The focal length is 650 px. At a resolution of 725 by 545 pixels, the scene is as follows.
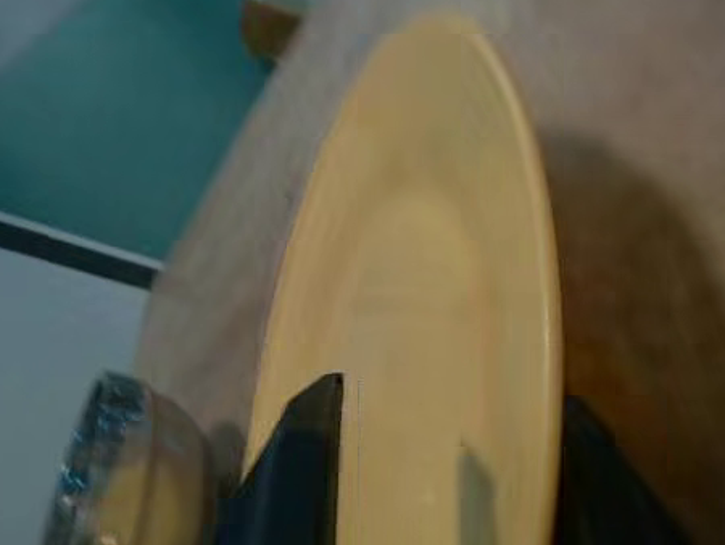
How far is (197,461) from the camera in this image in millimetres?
274

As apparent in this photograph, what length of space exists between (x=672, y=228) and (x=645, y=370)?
0.088ft

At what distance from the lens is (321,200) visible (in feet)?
0.801

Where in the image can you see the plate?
(421,300)

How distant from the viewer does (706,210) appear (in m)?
0.116

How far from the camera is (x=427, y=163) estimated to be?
0.580 ft

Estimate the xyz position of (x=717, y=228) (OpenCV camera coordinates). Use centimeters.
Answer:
(6.1, -0.8, 11.3)

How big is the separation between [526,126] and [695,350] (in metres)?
0.049

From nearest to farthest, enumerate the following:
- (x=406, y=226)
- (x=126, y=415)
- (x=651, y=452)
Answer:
(x=651, y=452) < (x=406, y=226) < (x=126, y=415)

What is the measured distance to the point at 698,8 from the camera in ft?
0.442

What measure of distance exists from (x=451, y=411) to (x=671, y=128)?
0.244 feet

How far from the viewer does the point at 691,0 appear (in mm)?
138

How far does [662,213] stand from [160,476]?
0.207m

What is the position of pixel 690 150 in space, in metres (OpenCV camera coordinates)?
(0.061, -0.023, 0.124)

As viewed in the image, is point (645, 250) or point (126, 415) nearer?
point (645, 250)

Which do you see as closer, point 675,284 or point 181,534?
point 675,284

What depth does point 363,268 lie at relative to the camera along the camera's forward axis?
0.221 metres

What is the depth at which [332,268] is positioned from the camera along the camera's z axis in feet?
0.783
